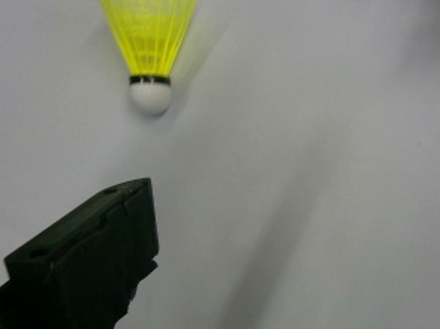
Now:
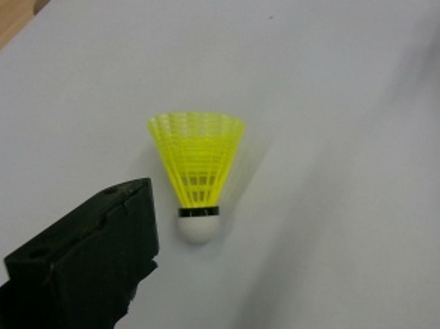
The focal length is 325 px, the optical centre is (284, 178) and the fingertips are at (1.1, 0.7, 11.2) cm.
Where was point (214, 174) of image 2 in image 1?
[163, 41]
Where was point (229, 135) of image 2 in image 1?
[177, 1]
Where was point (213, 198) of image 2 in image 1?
[163, 66]
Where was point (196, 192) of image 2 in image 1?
[145, 58]
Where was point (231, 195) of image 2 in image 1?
[184, 73]
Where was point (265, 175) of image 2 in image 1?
[220, 56]
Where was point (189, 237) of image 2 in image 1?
[141, 105]
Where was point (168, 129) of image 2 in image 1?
out of view
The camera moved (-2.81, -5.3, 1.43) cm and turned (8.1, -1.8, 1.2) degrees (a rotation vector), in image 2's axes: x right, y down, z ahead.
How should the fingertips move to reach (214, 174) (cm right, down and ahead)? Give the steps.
Same point in image 1: (163, 41)
Lens distortion: small
Corrected for the turn = (163, 41) rotated by (-8.1, 1.8, -1.2) degrees = (178, 96)
Disparity in y = 96 - 174 = -78 px
Pixels from centre = 96 - 178 = -82 px
Depth = (focal length × move down - pixels from centre × move ahead) / disparity = (325 × (-5.3) - (-82) × 1.43) / (-78) = (-1722.5 - (-117.26)) / (-78) = -1605.24 / (-78) = 20.6 cm
Right of the camera = (x - centre x) × depth / focal length = (214 - 284) × 20.6 / 325 = -4.4 cm
Down from the camera = (y - centre y) × depth / focal length = (174 - 178) × 20.6 / 325 = -0.3 cm
Offset = (right, down, depth) - fingertips = (-4.4, -0.3, 20.6) - (1.1, 0.7, 11.2) = (-5.5, -1.0, 9.4) cm
Is that point where the fingertips would close? no
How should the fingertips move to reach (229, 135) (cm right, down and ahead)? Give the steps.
Same point in image 1: (177, 1)
Lens distortion: small
Corrected for the turn = (177, 1) rotated by (-8.1, 1.8, -1.2) degrees = (191, 60)
Disparity in y = 60 - 135 = -75 px
Pixels from centre = 60 - 178 = -118 px
Depth = (focal length × move down - pixels from centre × move ahead) / disparity = (325 × (-5.3) - (-118) × 1.43) / (-75) = (-1722.5 - (-168.74)) / (-75) = -1553.76 / (-75) = 20.7 cm
Right of the camera = (x - centre x) × depth / focal length = (229 - 284) × 20.7 / 325 = -3.5 cm
Down from the camera = (y - centre y) × depth / focal length = (135 - 178) × 20.7 / 325 = -2.7 cm
Offset = (right, down, depth) - fingertips = (-3.5, -2.7, 20.7) - (1.1, 0.7, 11.2) = (-4.6, -3.4, 9.5) cm
Is that point where the fingertips would close? no
